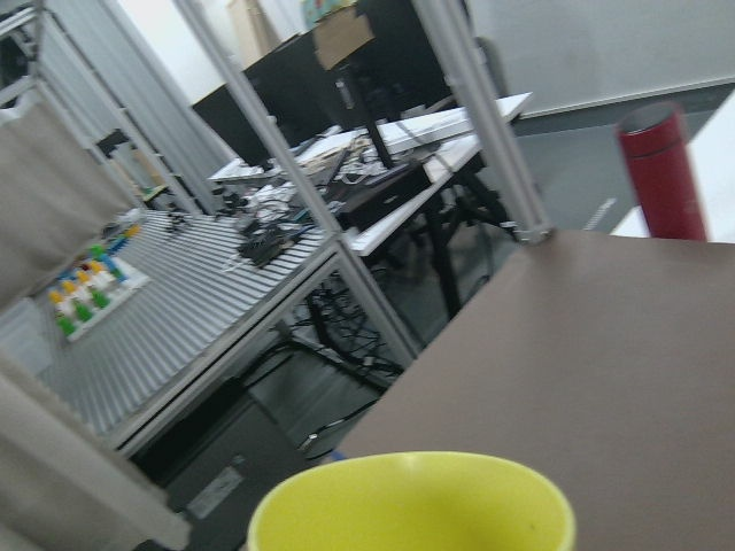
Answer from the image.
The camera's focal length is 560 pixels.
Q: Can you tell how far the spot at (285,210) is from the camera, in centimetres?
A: 152.1
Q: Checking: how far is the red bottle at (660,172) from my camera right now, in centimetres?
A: 60.7
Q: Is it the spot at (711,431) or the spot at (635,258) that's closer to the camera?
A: spot at (711,431)
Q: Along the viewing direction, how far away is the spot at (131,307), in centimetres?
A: 160.1
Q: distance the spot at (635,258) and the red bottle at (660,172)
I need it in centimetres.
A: 10.2
